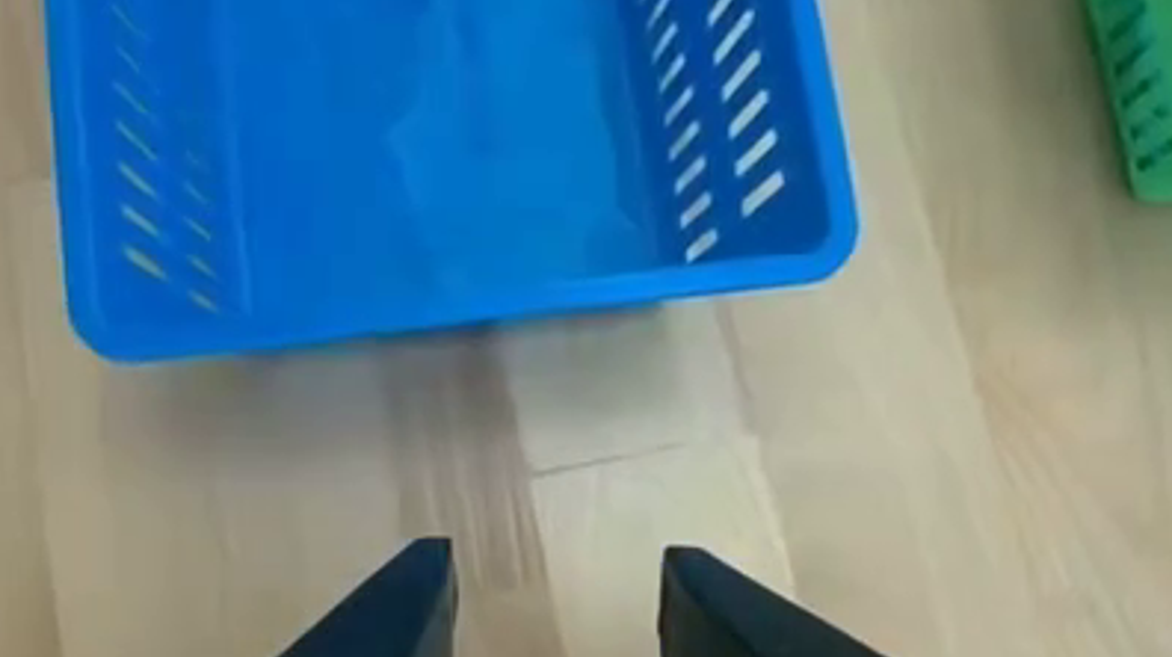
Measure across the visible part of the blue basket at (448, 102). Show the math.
True size ≈ 11.3 cm
Edges: (58, 120), (826, 70)
Apparent size = √((826 − 58)² + (120 − 70)²) = 770 px
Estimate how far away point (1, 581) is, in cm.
18.2
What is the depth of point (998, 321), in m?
0.20
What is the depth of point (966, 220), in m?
0.20
